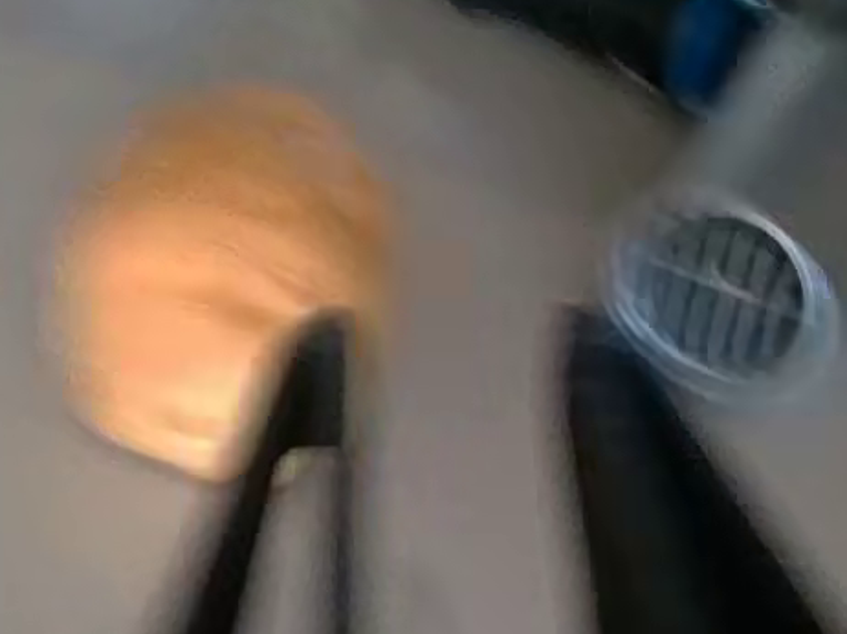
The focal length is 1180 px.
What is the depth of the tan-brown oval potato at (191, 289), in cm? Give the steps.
Physical size ≈ 7.2 cm
Edges: (76, 404), (346, 137)
Size in pixels = √((346 - 76)² + (404 - 137)²) = 380 px
Depth = focal length × physical size / size in pixels = 1180 × 7.2 / 380 = 22.4 cm
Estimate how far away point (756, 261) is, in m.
0.257
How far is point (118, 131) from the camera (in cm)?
31.2
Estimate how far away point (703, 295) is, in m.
0.269
